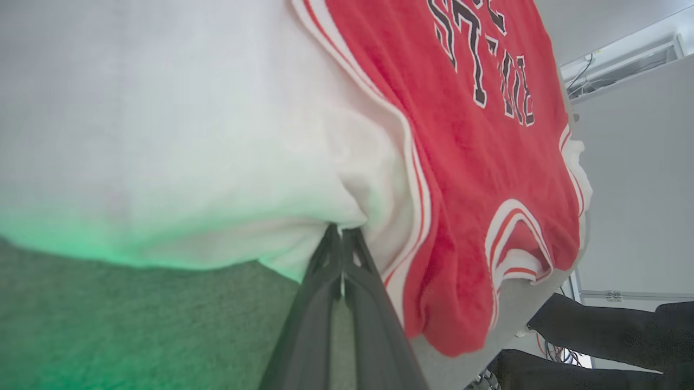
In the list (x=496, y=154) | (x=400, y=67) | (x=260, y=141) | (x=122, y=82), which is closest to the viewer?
(x=122, y=82)

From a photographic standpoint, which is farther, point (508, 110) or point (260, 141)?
point (508, 110)

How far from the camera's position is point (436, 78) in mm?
142

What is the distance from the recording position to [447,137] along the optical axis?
146 millimetres

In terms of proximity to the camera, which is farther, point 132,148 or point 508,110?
point 508,110

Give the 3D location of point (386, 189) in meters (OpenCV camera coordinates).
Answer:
(0.016, 0.000, 0.103)

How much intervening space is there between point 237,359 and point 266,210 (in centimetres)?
4.8

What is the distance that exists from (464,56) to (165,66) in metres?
0.171

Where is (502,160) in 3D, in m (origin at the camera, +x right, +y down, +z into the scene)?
(0.110, -0.020, 0.184)

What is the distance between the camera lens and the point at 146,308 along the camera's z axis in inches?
2.68

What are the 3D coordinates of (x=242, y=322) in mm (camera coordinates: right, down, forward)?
(-33, 43, 84)

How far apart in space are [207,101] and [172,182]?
0.025m

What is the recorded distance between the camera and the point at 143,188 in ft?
0.199

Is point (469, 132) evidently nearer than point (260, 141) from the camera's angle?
No

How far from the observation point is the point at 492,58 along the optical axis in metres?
0.200

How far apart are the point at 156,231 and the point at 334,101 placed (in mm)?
71

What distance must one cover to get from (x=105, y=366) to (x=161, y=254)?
3.0cm

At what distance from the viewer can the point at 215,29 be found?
7.6 cm

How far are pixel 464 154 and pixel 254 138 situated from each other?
123 millimetres

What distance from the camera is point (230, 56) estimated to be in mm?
79

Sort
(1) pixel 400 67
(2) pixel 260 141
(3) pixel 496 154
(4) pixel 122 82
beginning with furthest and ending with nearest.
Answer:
(3) pixel 496 154 → (1) pixel 400 67 → (2) pixel 260 141 → (4) pixel 122 82

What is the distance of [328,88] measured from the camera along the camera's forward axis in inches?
3.90

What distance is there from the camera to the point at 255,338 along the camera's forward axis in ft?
0.282
